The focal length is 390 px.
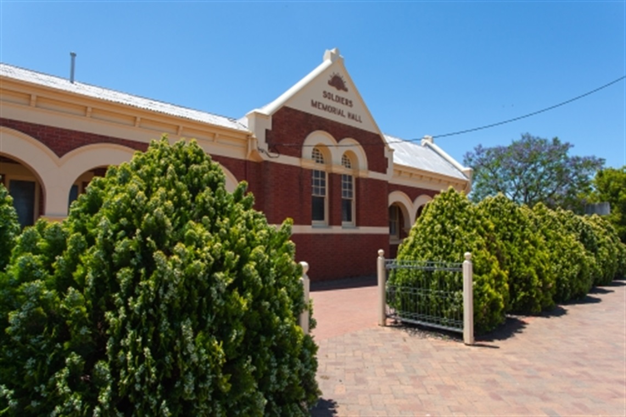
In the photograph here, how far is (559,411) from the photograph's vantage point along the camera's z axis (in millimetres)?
3986

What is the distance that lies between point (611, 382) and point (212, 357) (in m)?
5.06

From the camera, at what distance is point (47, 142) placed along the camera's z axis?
8.73 meters

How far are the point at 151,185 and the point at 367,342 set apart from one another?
4795 millimetres

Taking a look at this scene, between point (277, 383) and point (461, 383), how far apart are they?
2.84m

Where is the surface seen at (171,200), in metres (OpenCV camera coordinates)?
(-1.05, -0.06, 2.90)

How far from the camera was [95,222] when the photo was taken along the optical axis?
8.91 feet

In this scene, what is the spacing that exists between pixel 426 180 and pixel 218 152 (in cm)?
1211

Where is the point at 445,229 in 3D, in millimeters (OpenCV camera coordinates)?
(2503, 406, 7434)

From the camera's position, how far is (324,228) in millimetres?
14211

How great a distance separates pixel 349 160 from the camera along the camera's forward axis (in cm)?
1567

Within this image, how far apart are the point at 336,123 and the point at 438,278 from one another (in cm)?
908

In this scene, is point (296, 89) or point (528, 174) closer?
point (296, 89)

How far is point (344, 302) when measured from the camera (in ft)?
34.3

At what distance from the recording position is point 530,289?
27.8 feet

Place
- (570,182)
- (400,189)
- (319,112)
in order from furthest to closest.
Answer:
1. (570,182)
2. (400,189)
3. (319,112)

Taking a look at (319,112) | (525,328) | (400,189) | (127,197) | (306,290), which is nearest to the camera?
(127,197)

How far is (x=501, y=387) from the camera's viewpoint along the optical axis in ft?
15.1

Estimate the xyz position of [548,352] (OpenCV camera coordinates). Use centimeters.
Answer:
(361, 220, 600)

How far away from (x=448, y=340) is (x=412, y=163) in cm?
1470

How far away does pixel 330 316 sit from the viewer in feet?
28.8

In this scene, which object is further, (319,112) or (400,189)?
(400,189)

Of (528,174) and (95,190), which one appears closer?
(95,190)
